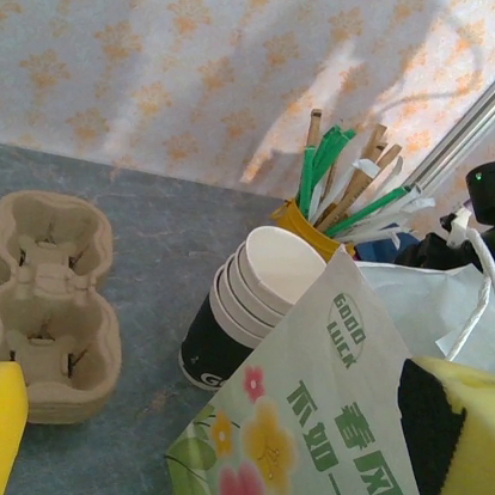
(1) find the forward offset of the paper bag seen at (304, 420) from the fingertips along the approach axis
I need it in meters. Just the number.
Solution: 0.109
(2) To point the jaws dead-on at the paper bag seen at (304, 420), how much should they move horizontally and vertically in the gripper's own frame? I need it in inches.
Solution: right 2.0 and down 5.5
